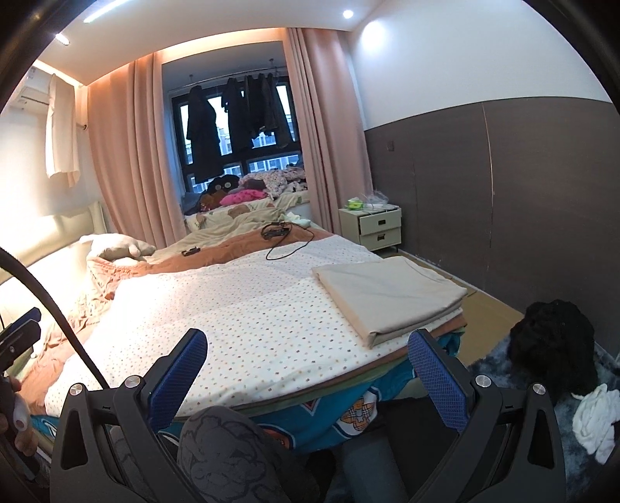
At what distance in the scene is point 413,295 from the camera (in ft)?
1.817

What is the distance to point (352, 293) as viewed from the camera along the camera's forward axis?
59.5 centimetres

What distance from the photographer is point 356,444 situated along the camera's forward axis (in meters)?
0.458

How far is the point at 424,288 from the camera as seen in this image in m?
0.571

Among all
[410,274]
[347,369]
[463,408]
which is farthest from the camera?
[410,274]

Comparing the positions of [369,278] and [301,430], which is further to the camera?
[369,278]

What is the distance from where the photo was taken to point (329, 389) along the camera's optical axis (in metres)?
0.455

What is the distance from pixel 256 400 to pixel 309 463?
0.304 m

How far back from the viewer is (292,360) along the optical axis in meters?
0.467

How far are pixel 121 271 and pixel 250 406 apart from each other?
3.543 ft

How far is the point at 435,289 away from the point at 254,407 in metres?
0.506

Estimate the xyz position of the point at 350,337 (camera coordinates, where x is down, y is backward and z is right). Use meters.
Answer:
(0.165, -0.504, 0.098)

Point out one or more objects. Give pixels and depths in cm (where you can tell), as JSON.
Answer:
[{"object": "dotted white sheet", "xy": [248, 321], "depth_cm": 60.9}, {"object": "black garment", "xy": [554, 341]}, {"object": "white nightstand", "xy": [378, 228]}, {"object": "black cable", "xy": [287, 242]}, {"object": "beige cloth", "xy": [388, 294], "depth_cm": 57.2}]

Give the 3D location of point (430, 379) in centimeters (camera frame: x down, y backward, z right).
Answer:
(5.5, -9.4, 5.8)

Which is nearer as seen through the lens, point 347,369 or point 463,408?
point 463,408

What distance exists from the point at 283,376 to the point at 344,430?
23.4cm

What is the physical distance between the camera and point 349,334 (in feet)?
1.683

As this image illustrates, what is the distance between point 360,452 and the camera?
0.436 metres
